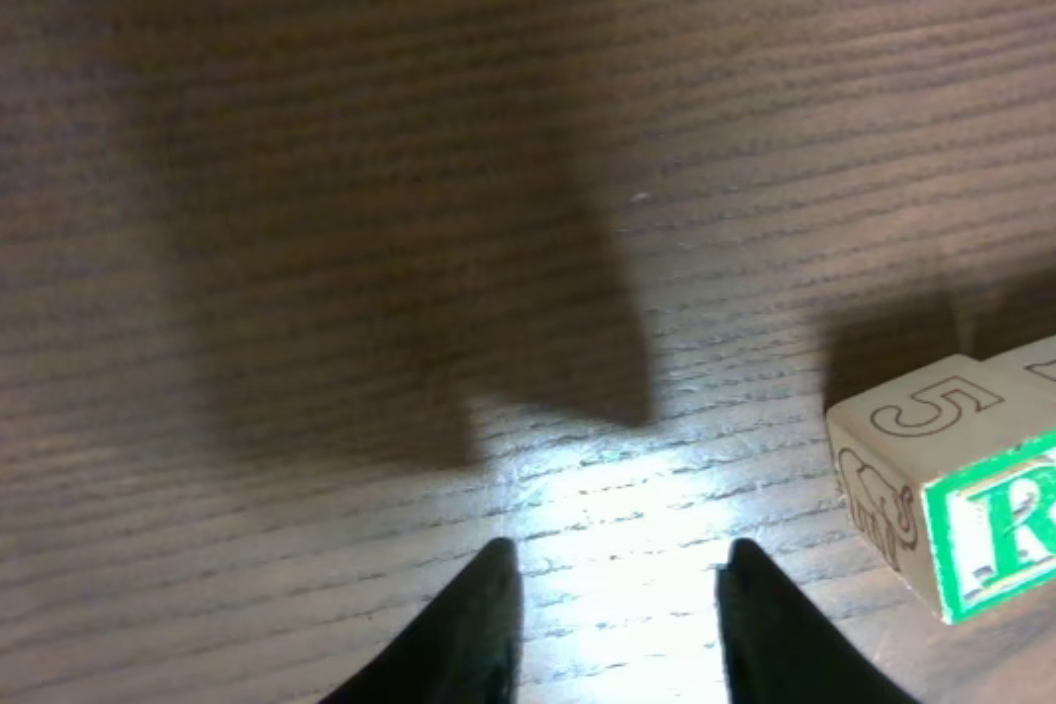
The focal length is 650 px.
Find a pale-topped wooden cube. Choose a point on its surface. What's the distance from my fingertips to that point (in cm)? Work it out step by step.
Where the fingertips would meet: at (608, 576), depth ≈ 9.5 cm
Pale-topped wooden cube: at (969, 467), depth ≈ 9.3 cm
Ahead = object depth − fingertip depth = 9.3 − 9.5 = -0.2 cm
Right of the fingertips ≈ 5.3 cm
Down from the fingertips ≈ -1.6 cm
Distance = √(ahead² + right² + down²) = √((-0.2)² + 5.3² + (-1.6)²) = 5.5 cm
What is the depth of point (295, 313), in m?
0.099
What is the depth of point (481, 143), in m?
0.097
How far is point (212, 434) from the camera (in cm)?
10.2
